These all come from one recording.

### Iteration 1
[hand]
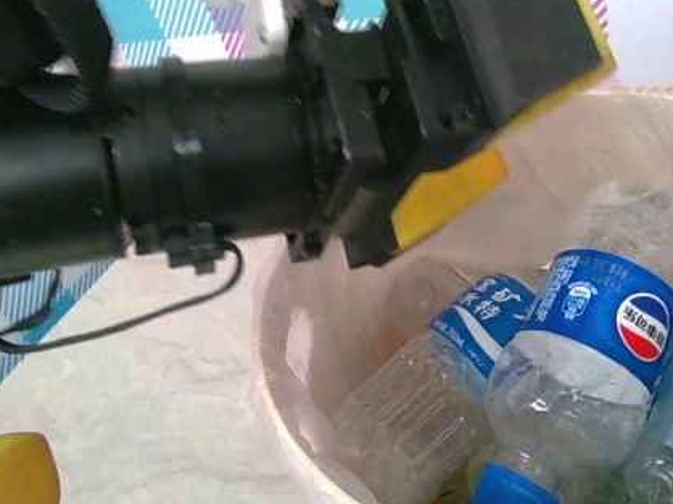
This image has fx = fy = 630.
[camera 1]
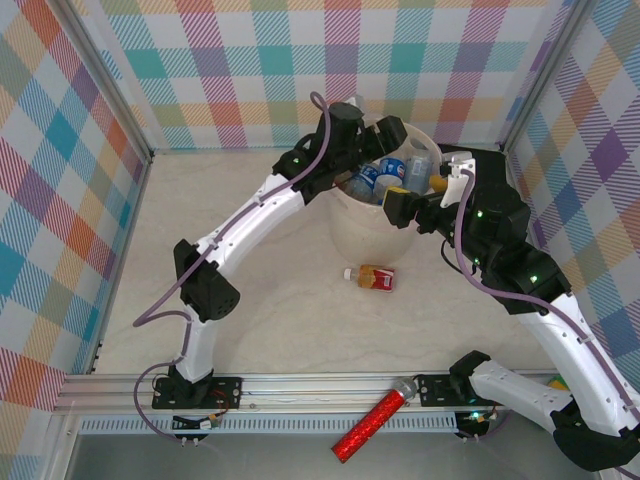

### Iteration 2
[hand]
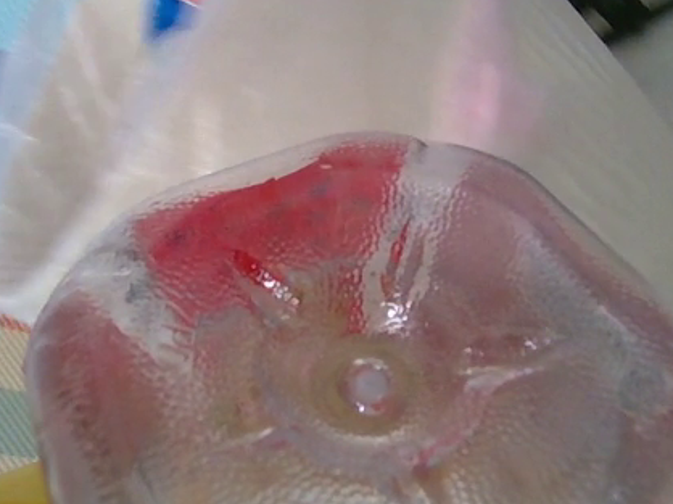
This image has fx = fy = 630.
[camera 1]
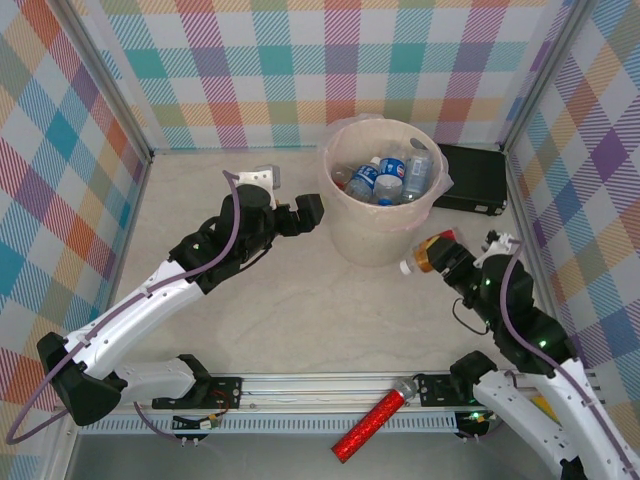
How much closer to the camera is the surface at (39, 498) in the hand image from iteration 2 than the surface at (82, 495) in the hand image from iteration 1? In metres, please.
0.555
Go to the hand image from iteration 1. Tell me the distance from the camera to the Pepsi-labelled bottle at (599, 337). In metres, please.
0.241
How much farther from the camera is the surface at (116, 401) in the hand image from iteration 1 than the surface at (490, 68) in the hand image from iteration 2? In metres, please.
0.511
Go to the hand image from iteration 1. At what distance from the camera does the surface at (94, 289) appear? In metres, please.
0.884
